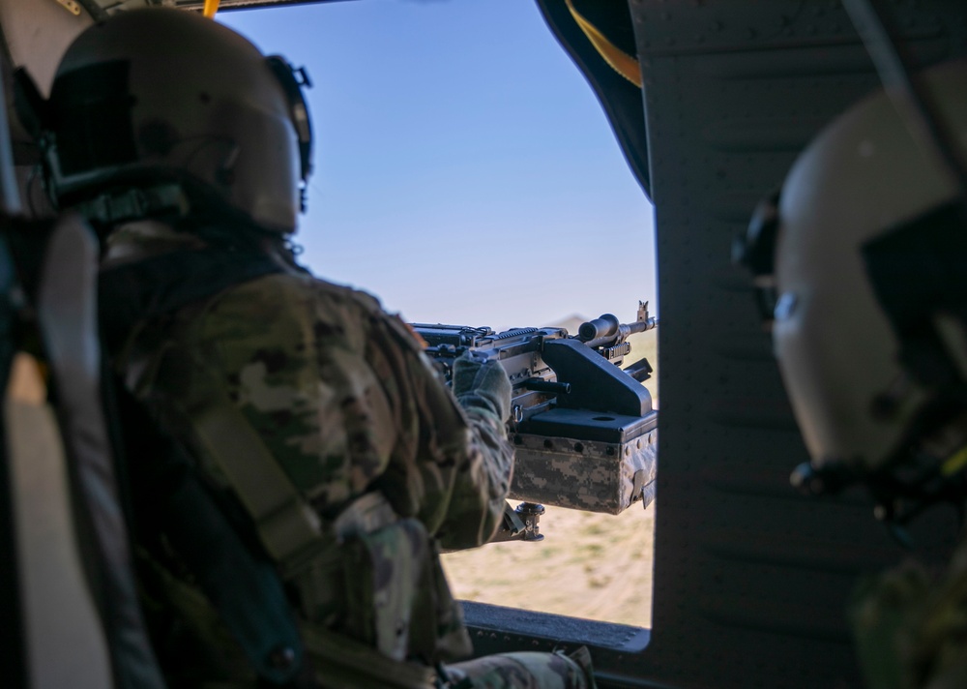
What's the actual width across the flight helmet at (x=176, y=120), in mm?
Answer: 226 mm
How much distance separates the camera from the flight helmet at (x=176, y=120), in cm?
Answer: 145.6 cm
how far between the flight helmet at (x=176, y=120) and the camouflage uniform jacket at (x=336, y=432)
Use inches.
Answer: 15.4 in
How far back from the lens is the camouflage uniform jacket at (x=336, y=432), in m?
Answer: 1.386 m
